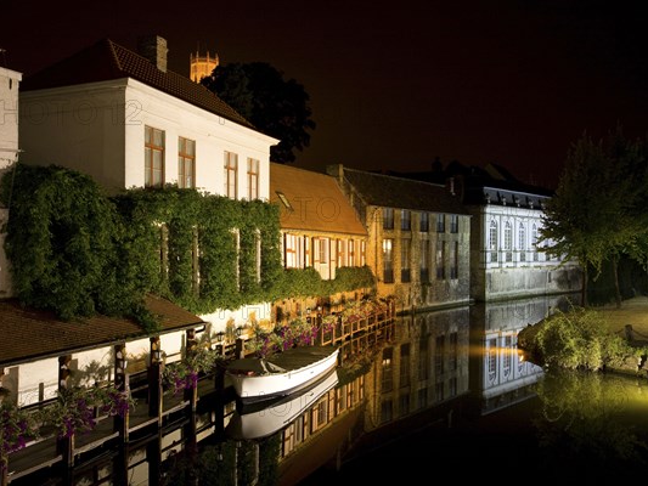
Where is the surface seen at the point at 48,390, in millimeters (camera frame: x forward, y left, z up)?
(15254, 6297, -3372)

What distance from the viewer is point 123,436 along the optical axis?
1434 centimetres

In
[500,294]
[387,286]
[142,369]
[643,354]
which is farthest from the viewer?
[500,294]

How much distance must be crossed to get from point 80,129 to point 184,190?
344cm

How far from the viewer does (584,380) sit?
22.2m

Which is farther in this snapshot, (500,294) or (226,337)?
(500,294)

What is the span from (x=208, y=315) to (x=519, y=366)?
483 inches

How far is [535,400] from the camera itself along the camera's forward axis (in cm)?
2075

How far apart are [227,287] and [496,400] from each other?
31.7 feet

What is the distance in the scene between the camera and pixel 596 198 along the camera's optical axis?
31062 millimetres

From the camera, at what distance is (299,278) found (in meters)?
29.6

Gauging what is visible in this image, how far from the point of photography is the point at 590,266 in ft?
196

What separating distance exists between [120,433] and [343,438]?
227 inches

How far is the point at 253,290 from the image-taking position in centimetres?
2464

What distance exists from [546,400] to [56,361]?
1429 cm

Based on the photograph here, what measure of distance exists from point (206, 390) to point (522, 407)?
9.53 m

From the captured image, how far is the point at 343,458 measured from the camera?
15.8m

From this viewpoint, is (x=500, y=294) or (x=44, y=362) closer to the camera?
(x=44, y=362)

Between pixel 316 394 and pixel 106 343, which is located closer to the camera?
pixel 106 343

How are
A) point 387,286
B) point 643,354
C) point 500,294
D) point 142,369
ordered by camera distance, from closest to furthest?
point 142,369, point 643,354, point 387,286, point 500,294

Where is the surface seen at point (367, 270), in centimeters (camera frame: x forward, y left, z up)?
(3908, -259, -162)

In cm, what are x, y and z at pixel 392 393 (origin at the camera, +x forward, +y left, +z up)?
(2183, -225, -496)

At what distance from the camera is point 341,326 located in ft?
99.1
